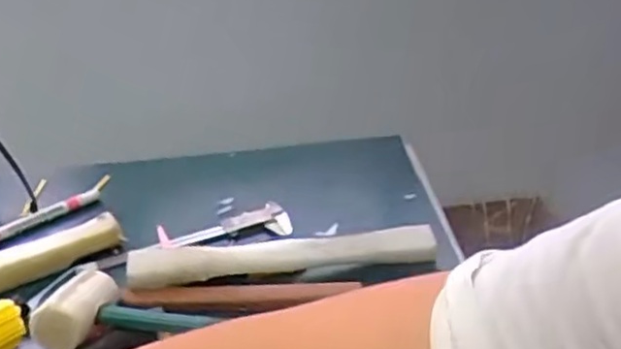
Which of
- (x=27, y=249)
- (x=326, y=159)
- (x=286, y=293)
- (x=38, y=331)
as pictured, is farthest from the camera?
(x=326, y=159)

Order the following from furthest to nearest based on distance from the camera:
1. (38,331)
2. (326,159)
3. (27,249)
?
(326,159) > (27,249) > (38,331)

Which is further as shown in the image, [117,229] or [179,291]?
[117,229]

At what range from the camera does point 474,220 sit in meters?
1.458

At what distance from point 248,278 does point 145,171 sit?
294 millimetres

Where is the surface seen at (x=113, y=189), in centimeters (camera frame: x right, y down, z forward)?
(-25.1, 1.9, 88.7)

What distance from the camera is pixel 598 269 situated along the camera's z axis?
0.814ft

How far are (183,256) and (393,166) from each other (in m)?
0.344

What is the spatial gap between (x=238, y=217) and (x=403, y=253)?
0.201 metres

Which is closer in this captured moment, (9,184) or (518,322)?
(518,322)

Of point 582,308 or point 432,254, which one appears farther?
point 432,254

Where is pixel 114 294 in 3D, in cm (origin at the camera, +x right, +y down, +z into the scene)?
(-17.8, 10.8, 63.0)

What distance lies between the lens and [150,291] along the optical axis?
671 millimetres

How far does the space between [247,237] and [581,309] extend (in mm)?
557

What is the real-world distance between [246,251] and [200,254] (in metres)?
0.046

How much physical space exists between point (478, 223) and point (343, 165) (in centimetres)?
64.5

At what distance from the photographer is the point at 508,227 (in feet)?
4.911

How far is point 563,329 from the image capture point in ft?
0.838

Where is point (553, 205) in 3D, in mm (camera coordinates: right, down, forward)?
(547, 69, 1609)

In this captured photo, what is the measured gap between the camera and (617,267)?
9.54 inches

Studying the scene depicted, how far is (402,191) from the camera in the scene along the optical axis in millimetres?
862

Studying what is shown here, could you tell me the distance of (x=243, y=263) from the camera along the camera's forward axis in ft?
2.268

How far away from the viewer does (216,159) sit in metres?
0.927
